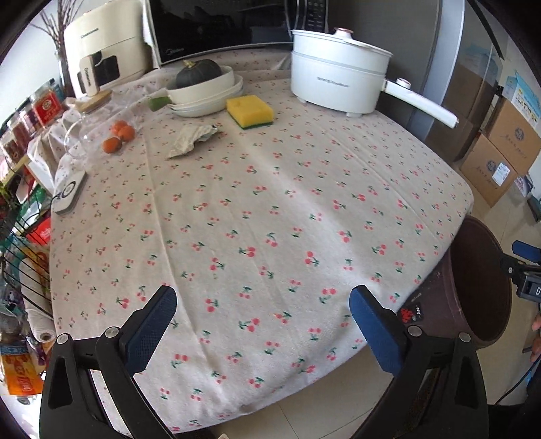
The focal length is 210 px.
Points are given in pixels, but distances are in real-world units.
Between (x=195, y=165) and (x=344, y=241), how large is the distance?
0.241 m

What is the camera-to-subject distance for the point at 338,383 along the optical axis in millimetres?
371

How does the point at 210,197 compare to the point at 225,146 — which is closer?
the point at 210,197

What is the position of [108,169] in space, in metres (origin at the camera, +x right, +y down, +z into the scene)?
(-0.309, -0.115, 0.311)

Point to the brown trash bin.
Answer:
(480, 287)

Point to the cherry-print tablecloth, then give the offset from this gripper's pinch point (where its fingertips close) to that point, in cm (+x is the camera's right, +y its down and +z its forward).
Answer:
[271,209], offset (0.8, -5.7, 12.4)

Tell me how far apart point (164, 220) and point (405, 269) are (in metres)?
0.298

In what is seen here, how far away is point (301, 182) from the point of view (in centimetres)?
26.4

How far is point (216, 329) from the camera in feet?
0.579

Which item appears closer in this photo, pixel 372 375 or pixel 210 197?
pixel 210 197

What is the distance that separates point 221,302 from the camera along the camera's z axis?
19.2 centimetres

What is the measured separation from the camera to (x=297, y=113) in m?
0.388

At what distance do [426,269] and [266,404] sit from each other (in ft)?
0.779

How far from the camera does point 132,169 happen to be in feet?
1.001

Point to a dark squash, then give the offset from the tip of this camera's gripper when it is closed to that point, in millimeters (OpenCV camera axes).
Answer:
[198, 74], offset (-137, -354, 198)

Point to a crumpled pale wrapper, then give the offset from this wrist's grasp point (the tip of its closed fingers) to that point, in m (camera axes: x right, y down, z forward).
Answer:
[189,138], offset (-0.124, -0.181, 0.174)

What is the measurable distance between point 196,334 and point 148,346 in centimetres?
11.5

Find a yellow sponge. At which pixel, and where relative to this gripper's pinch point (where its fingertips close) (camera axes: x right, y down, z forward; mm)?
(249, 111), offset (-26, -239, 195)

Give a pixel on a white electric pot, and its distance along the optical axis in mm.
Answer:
[335, 81], 331 mm

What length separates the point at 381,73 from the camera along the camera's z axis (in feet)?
1.006

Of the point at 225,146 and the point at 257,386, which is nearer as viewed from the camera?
the point at 257,386

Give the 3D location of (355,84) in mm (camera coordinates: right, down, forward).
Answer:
(188, -298, 324)

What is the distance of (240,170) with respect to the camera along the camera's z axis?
29.4cm
